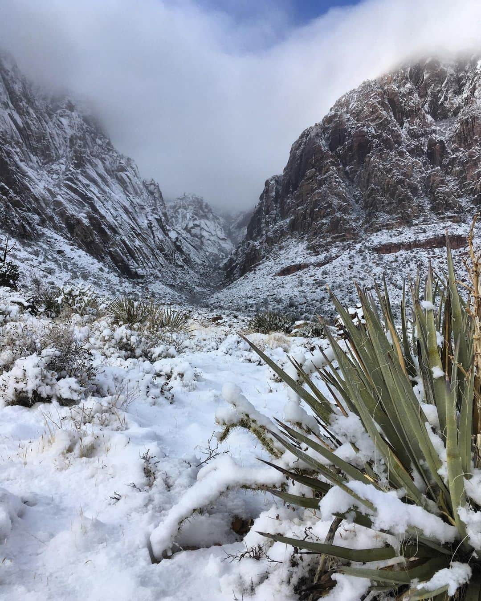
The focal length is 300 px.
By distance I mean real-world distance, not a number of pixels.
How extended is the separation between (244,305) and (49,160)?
62749 millimetres

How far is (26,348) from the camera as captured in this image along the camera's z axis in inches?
134

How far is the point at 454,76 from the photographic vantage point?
79.4 metres

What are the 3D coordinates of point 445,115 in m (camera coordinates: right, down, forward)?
(52.06, -47.07, 76.31)

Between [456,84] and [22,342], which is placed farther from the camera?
[456,84]

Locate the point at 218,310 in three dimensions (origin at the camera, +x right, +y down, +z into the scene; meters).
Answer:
(-2.61, 1.11, 34.88)

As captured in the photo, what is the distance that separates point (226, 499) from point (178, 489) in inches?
11.7

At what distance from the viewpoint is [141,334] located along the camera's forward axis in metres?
5.41

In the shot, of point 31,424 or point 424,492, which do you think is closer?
point 424,492

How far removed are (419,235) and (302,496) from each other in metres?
60.1

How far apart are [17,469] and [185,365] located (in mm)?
2222

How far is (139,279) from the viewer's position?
2510 inches

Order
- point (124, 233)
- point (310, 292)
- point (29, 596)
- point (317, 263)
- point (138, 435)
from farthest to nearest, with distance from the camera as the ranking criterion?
point (124, 233), point (317, 263), point (310, 292), point (138, 435), point (29, 596)

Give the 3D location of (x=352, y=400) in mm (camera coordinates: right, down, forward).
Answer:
(542, 486, 1458)

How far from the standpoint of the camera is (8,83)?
75688mm

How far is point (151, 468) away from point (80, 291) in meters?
8.14

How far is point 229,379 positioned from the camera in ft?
14.6

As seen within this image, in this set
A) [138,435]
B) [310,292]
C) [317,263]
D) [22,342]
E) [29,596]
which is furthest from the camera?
[317,263]

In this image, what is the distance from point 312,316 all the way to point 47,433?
27.8 m

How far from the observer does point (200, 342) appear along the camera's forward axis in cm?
721

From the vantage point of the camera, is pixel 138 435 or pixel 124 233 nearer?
pixel 138 435

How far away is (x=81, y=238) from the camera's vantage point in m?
58.1

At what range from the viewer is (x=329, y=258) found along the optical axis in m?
56.9
